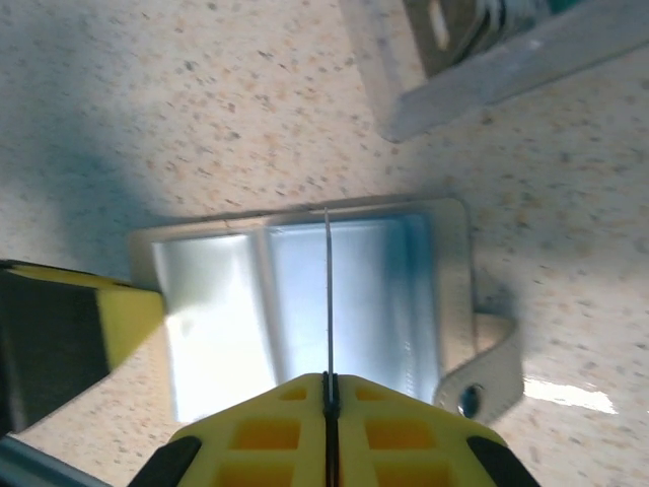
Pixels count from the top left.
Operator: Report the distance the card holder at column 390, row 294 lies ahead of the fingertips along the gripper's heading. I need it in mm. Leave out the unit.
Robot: 63
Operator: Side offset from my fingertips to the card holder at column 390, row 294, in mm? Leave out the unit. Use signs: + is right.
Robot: 24
